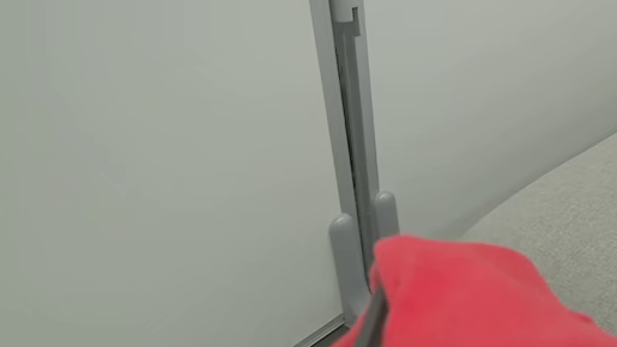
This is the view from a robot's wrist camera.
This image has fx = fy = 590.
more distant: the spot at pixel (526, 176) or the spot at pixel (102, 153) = spot at pixel (526, 176)
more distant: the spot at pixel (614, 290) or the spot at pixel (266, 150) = spot at pixel (266, 150)
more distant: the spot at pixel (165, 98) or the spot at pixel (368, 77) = spot at pixel (368, 77)
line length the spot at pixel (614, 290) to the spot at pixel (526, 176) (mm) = 654
